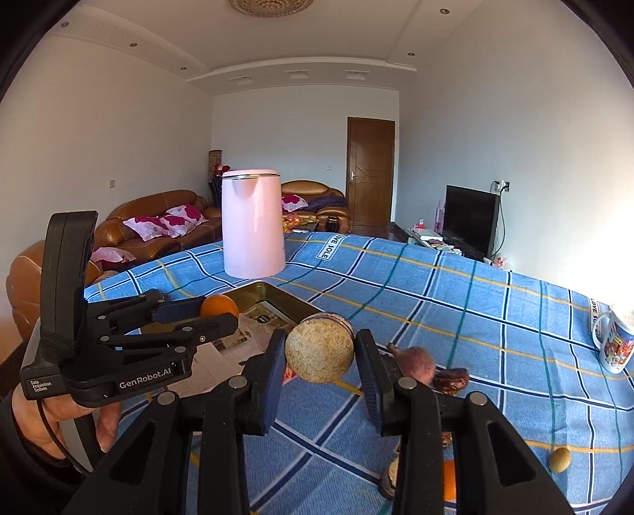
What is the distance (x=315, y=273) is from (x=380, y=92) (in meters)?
4.605

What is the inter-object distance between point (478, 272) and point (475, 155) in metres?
1.886

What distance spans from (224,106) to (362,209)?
11.092ft

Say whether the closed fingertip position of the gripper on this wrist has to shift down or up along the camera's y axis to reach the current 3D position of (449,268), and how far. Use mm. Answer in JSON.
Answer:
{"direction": "up", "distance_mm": 44}

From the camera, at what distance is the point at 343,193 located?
4.275 meters

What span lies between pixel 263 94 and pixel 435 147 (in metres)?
3.220

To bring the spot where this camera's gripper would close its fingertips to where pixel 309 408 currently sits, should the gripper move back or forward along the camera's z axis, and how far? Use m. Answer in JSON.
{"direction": "forward", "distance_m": 0.076}

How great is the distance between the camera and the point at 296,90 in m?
3.516

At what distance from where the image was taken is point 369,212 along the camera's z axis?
4421mm

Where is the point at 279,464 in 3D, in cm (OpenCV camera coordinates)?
(-3.1, 15.2, 14.7)

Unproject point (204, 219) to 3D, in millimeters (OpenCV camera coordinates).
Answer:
(-1534, -713, 2930)

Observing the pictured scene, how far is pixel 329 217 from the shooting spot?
11.017 feet

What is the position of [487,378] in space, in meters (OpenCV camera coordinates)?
(0.200, 0.126, 0.220)

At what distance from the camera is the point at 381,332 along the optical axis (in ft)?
1.043

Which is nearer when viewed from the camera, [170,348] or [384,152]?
[170,348]

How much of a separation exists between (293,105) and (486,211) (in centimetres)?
383.2

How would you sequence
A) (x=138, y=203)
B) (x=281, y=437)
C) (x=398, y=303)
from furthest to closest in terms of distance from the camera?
(x=138, y=203)
(x=398, y=303)
(x=281, y=437)

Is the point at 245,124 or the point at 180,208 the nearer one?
the point at 180,208

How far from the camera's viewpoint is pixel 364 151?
3.984 metres

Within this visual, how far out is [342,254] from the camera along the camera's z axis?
1.721 ft

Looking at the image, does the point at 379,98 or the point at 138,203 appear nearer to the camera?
the point at 138,203

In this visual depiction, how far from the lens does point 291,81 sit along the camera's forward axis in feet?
10.754

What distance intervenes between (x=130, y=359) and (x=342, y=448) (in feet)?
0.559

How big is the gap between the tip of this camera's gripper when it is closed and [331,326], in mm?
20

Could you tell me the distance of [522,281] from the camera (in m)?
0.345

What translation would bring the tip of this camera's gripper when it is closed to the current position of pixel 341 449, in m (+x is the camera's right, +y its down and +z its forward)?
(0.017, 0.109, 0.033)

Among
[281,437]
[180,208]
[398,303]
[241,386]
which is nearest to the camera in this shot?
[241,386]
